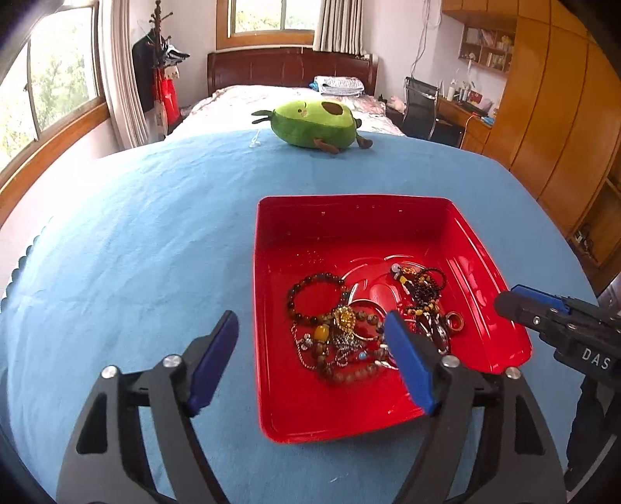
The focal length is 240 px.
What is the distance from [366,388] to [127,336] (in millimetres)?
257

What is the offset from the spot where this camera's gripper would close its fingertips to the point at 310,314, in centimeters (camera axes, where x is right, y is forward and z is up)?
(-0.1, 10.8, -2.6)

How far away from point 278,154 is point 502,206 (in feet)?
1.709

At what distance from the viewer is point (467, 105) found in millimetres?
1861

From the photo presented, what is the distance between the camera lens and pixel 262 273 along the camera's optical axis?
0.233 meters

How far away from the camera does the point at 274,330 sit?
0.223 meters

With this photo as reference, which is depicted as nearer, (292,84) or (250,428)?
(250,428)

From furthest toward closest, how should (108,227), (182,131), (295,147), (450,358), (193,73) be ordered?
(193,73) > (182,131) > (295,147) > (108,227) > (450,358)

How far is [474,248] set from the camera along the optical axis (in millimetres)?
240

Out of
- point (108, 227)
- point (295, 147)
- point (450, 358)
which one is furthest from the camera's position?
point (295, 147)

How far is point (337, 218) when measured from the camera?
0.282 meters

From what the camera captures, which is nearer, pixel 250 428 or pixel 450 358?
pixel 450 358

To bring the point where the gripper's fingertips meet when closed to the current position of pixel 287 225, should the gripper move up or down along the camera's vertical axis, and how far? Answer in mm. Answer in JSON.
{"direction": "up", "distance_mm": 69}

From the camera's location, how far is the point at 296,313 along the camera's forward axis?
0.755 feet

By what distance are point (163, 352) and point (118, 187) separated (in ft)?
1.340

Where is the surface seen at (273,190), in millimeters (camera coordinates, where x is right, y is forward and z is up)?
(-60, 366, 102)

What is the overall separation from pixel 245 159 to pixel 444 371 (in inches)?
18.38

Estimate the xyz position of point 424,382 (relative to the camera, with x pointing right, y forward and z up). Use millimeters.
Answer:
(39, 68, -44)

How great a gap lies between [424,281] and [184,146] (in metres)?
0.588

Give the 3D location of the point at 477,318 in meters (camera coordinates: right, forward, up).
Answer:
(0.203, 0.234, -0.077)

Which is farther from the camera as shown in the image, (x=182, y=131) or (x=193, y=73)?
(x=193, y=73)

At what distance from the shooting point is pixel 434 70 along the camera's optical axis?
1953 millimetres

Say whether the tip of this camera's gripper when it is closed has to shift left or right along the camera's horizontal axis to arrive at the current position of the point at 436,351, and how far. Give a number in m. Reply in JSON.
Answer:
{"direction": "right", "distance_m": 0.050}

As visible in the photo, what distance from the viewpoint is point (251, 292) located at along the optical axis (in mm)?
248

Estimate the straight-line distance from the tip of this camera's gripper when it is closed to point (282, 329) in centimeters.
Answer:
10.6

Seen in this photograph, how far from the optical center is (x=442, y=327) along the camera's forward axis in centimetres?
20.8

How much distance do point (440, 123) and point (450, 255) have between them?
2.081 metres
